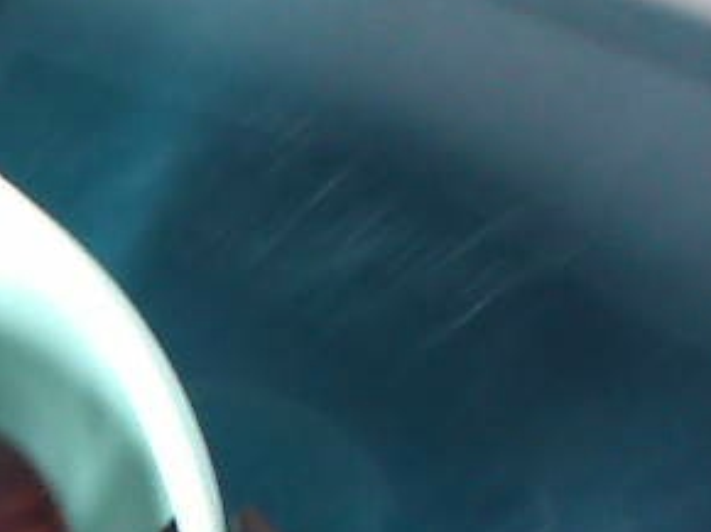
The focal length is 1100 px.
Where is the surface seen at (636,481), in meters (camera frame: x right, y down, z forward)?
(0.060, 0.047, 0.249)

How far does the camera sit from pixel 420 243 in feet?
0.86

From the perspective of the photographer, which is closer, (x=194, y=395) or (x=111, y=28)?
(x=194, y=395)

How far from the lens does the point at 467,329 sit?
25.8 centimetres

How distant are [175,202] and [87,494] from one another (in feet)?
0.44

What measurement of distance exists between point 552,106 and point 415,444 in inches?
3.35

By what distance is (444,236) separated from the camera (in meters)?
0.26

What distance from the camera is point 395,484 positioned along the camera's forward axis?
0.829 ft

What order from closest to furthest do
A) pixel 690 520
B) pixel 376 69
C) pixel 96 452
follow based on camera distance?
pixel 96 452
pixel 690 520
pixel 376 69

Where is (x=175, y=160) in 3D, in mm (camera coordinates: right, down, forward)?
(-45, -26, 273)

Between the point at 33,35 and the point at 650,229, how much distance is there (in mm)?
160

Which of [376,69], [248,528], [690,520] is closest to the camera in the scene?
[248,528]

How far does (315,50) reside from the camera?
0.28 m

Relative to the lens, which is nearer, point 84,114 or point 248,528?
point 248,528

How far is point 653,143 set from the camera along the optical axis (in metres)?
0.26

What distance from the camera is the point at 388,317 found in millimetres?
260

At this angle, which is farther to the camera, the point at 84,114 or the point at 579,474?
the point at 84,114

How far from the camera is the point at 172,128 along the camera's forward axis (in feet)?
0.90

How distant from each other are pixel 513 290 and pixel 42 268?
0.569 feet

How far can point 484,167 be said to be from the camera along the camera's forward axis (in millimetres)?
265

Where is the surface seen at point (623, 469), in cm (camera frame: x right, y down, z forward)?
(5.8, 4.4, 25.0)

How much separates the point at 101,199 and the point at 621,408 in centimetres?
13.2

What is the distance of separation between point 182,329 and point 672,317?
0.364ft
